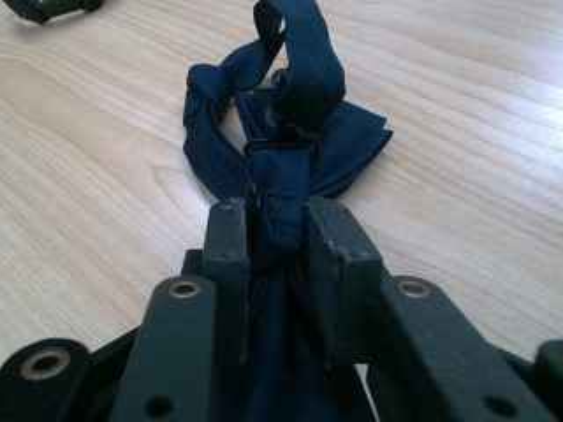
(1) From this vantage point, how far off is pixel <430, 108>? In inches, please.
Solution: 5.7 in
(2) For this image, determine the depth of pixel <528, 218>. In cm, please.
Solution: 11.8 cm
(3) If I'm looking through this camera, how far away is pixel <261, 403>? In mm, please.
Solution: 82 mm
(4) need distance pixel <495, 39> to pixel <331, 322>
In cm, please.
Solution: 14.4 cm
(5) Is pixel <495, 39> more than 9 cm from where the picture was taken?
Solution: Yes
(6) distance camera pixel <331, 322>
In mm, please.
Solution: 79 mm
